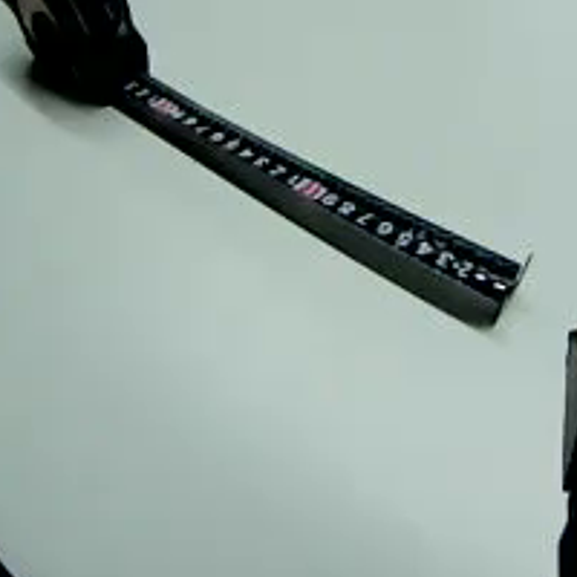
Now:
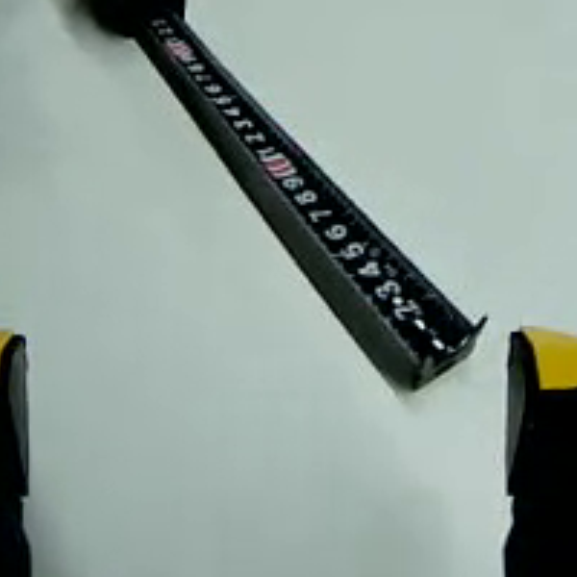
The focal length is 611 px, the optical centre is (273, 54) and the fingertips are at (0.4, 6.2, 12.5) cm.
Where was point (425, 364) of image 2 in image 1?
[497, 303]
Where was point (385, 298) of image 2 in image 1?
[446, 266]
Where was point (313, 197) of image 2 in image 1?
[352, 206]
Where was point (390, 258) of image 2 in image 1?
[436, 235]
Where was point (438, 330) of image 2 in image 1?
[496, 275]
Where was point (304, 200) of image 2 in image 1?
[346, 211]
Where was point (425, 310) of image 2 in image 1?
[479, 264]
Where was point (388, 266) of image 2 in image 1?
[437, 242]
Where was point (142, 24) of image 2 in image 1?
[119, 92]
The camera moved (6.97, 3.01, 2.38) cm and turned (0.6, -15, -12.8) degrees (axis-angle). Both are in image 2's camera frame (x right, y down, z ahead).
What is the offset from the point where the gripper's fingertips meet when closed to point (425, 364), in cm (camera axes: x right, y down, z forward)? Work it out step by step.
Match in image 1: (497, 303)
Lens distortion: large, but it has little effect on this depth
Without the rotation = (497, 303) rotated by (-0.6, 15, 12.8) degrees = (628, 413)
Parallax in x = 628 - 425 = 203 px
Pixels from centre = 628 - 273 = 355 px
Depth = (focal length * move right - pixels from centre * move ahead) / parallax = (611 * 6.97 - 355 * 2.38) / 203 = (4258.67 - 844.9) / 203 = 3413.77 / 203 = 16.8 cm
Right of the camera: about 4.7 cm
Down from the camera: about 9.6 cm
From the fingertips = (right, down, depth) - fingertips = (4.7, 9.6, 16.8) - (0.4, 6.2, 12.5) = (4.3, 3.4, 4.3) cm
Between the fingers? no
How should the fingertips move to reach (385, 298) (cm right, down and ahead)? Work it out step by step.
Match in image 1: (446, 266)
Lens distortion: large, but it has little effect on this depth
Without the rotation = (446, 266) rotated by (-0.6, 15, 12.8) degrees = (576, 352)
Parallax in x = 576 - 385 = 191 px
Pixels from centre = 576 - 273 = 303 px
Depth = (focal length * move right - pixels from centre * move ahead) / parallax = (611 * 6.97 - 303 * 2.38) / 191 = (4258.67 - 721.14) / 191 = 3537.53 / 191 = 18.5 cm
Right of the camera: about 3.6 cm
Down from the camera: about 7.9 cm
From the fingertips = (right, down, depth) - fingertips = (3.6, 7.9, 18.5) - (0.4, 6.2, 12.5) = (3.2, 1.7, 6.0) cm
Between the fingers? no
